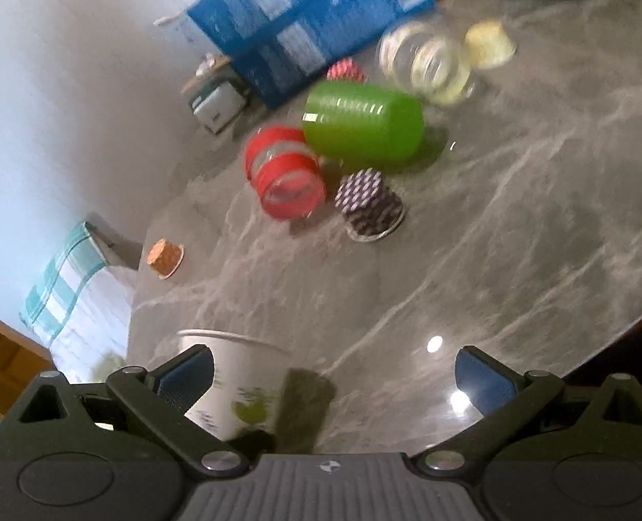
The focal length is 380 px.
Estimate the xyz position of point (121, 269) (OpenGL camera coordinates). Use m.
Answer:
(-0.479, -0.022, -0.828)

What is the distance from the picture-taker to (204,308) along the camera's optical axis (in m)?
0.352

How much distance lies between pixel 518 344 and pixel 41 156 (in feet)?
3.186

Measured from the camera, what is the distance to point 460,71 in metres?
0.277

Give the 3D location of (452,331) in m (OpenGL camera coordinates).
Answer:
(0.071, -0.038, -0.195)

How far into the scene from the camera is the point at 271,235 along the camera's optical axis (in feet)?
1.148

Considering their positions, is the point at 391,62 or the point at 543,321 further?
the point at 391,62

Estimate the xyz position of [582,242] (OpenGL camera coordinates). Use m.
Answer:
(0.141, 0.009, -0.171)

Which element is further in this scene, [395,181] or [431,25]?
[431,25]

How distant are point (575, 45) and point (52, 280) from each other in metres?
1.123

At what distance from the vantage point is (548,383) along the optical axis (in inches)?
3.08

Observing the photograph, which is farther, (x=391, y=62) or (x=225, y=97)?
(x=225, y=97)

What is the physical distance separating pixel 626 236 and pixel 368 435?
0.582ft

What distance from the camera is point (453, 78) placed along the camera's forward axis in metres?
0.279

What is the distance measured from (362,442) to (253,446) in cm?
5.9

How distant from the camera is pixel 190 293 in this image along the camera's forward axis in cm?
38.4

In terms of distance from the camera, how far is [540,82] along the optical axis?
0.819 ft

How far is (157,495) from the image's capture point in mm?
44

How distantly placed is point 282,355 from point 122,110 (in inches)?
29.12

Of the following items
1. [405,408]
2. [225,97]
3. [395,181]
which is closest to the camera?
[405,408]

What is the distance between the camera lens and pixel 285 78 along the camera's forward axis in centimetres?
50.8

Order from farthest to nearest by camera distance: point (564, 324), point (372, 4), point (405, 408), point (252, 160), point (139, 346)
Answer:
point (372, 4)
point (139, 346)
point (252, 160)
point (405, 408)
point (564, 324)

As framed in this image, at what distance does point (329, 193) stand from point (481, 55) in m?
0.197
